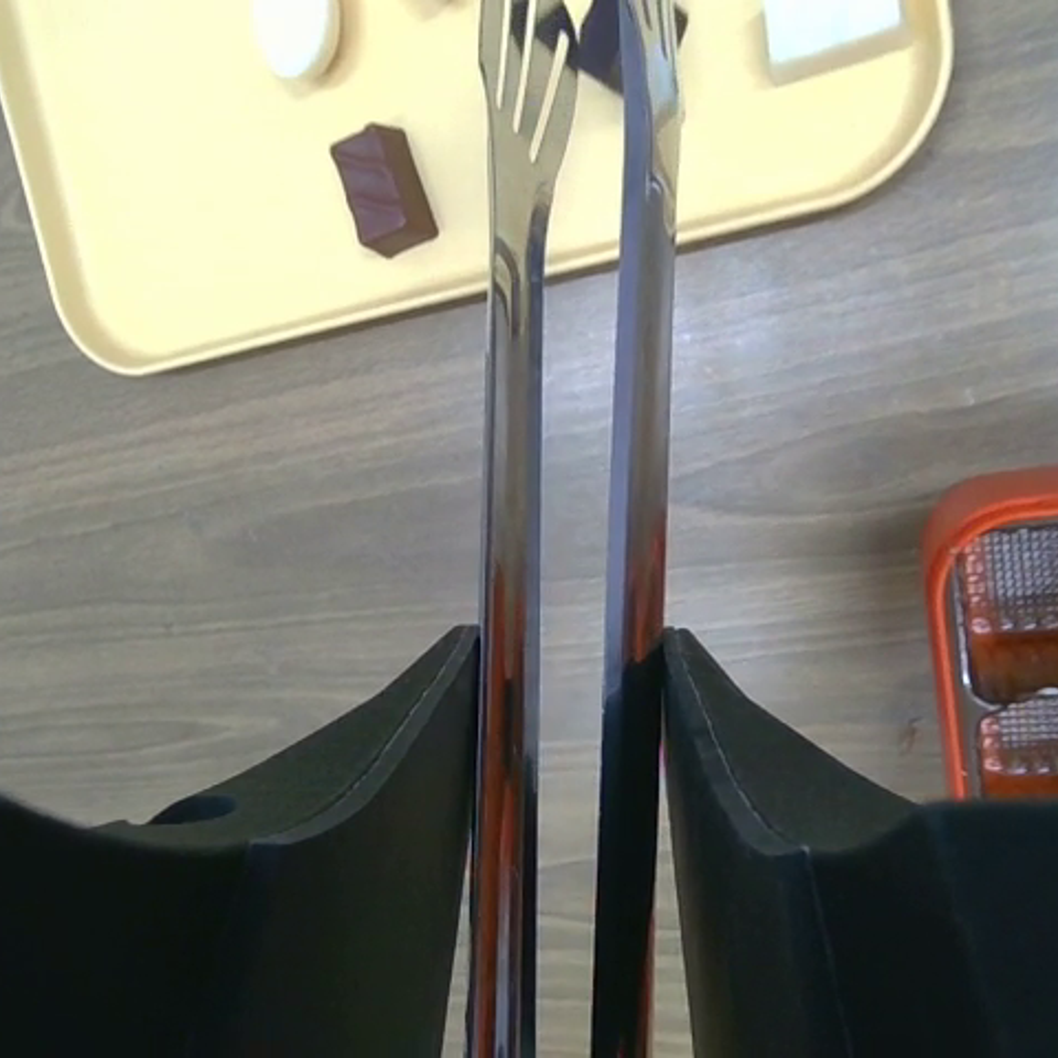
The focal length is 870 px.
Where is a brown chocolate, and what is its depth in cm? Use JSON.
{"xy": [389, 203], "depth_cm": 26.0}
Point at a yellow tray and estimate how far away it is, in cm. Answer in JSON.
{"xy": [192, 225], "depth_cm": 30.2}
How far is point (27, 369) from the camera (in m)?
0.341
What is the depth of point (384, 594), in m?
0.309
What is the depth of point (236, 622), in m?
0.333
